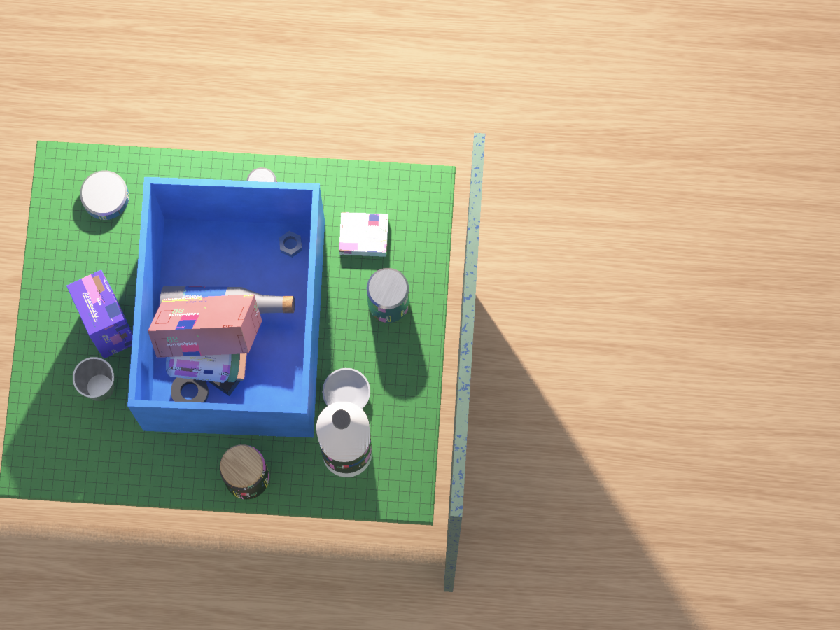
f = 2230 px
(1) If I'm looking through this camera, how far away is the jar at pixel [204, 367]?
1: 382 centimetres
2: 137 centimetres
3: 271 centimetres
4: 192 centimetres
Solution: 1
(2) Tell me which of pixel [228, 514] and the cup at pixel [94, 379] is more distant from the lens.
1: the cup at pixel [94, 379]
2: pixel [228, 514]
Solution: 2
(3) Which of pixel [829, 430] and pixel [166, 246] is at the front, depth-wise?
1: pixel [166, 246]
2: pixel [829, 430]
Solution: 1
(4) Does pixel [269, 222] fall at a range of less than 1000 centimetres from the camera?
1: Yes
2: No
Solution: 1
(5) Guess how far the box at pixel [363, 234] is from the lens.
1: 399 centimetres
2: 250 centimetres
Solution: 1
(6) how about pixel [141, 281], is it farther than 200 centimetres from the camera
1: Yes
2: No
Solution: 1
